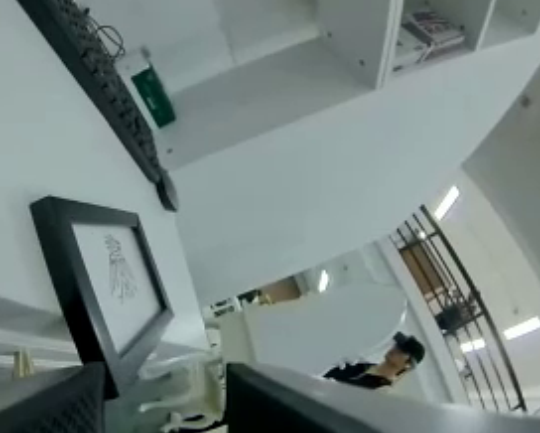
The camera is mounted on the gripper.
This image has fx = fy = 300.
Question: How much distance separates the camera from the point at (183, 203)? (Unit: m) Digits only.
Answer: 0.96

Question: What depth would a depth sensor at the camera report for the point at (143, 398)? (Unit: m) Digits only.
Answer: 1.49

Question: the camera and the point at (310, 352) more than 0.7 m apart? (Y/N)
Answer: Y

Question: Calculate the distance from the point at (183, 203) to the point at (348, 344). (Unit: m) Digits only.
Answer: 1.04

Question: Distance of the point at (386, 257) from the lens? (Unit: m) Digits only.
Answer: 4.10

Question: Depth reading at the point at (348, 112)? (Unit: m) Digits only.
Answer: 0.67

